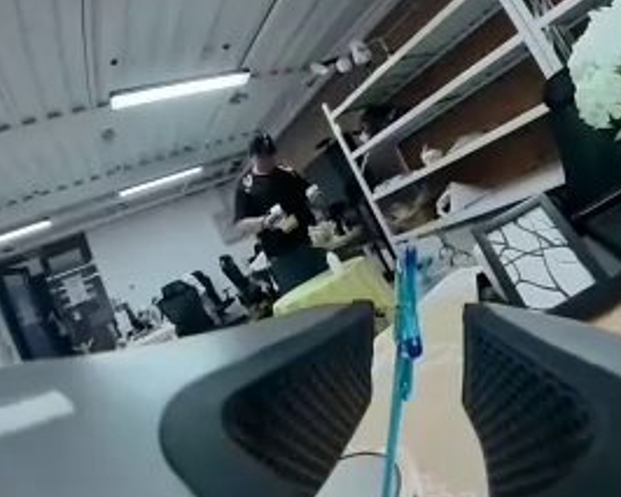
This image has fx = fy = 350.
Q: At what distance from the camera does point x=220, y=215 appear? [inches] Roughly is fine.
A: 212 in
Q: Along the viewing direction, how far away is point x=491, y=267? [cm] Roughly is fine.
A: 39 cm
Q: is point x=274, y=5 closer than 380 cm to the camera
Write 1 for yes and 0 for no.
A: 1
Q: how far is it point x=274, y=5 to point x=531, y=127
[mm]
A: 2334 mm
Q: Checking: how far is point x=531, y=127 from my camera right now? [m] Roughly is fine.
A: 2.03 m
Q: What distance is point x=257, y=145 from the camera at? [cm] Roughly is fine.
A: 229 cm
